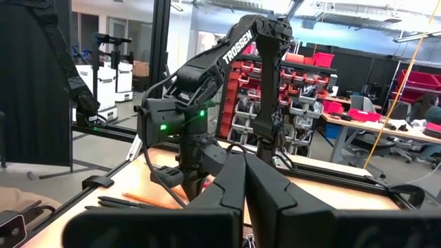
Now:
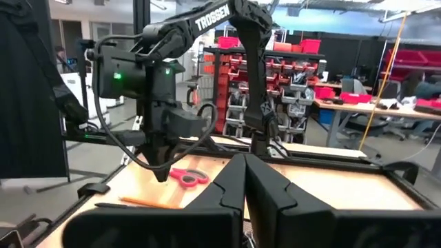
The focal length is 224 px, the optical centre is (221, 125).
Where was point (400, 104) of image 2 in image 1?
[409, 126]
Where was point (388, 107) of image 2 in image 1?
[396, 128]
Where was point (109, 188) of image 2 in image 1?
[113, 182]
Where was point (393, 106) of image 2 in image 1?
[401, 127]
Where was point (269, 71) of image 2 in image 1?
[281, 82]
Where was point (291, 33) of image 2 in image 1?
[304, 45]
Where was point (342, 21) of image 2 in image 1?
[357, 38]
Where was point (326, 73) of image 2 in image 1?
[336, 88]
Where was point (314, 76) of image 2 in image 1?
[324, 90]
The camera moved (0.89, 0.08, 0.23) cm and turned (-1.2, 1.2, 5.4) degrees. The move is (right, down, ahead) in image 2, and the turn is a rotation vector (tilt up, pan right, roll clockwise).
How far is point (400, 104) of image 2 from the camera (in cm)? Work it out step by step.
Match in image 1: (409, 126)
Lens distortion: small
Corrected for the turn = (409, 126) rotated by (1.2, -1.2, -5.4) degrees = (400, 104)
Shift in x = 400 - 400 = 0 px, too small to triangulate
Depth ≈ 224.8 cm
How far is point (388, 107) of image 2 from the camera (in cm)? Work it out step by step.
Match in image 1: (396, 128)
Lens distortion: small
Corrected for the turn = (396, 128) rotated by (1.2, -1.2, -5.4) degrees = (388, 107)
Shift in x = 388 - 388 = 0 px, too small to triangulate
Depth ≈ 208.8 cm
